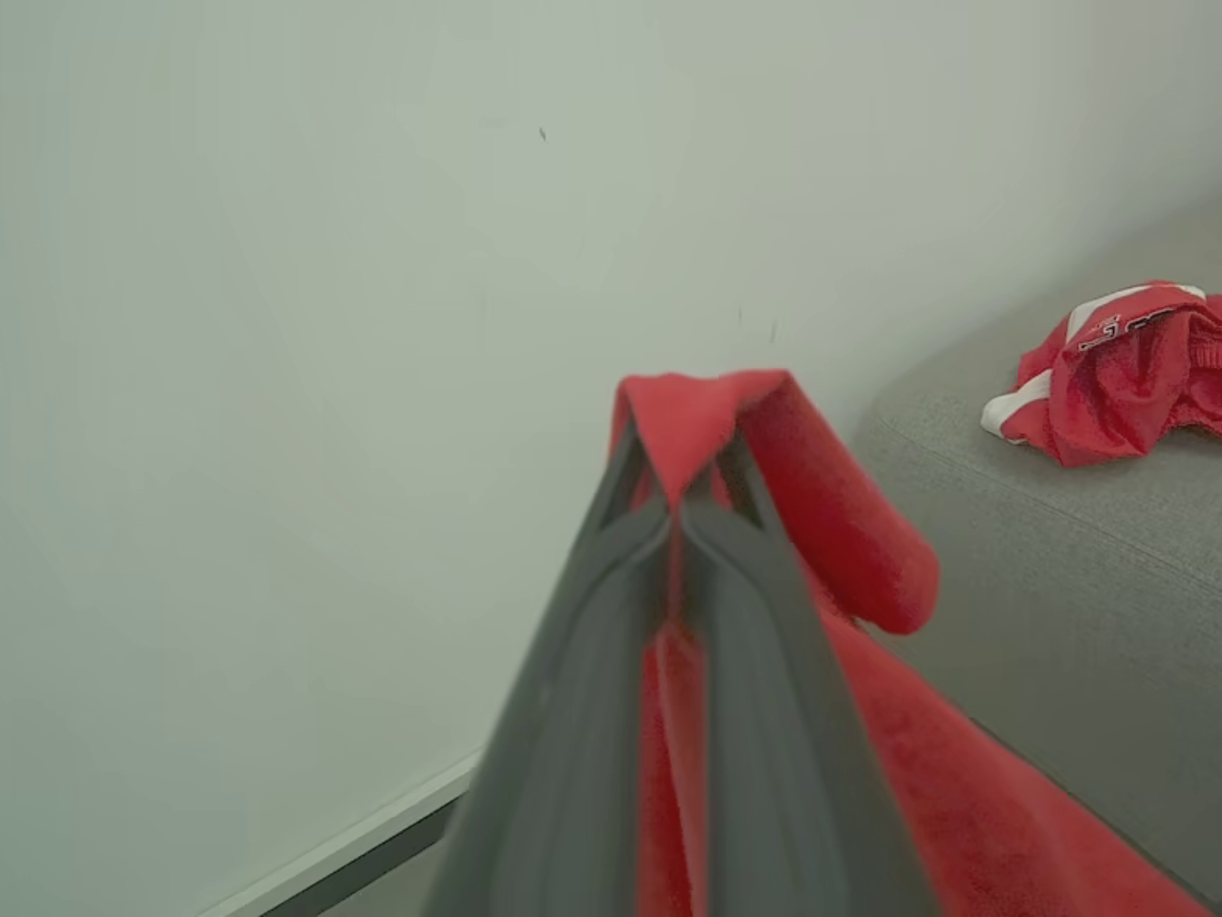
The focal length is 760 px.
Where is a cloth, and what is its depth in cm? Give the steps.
Position in the image: (1163, 357)
Edge pixels: (1146, 285), (1165, 435)
Apparent size = sqrt((1165 - 1146)**2 + (435 - 285)**2) = 151 px
Real size ~ 10.2 cm
Depth = focal length * real size / apparent size = 760 * 10.2 / 151 = 51.3 cm
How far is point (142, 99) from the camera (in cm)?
43.3
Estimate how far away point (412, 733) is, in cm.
67.8
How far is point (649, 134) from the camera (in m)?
0.622
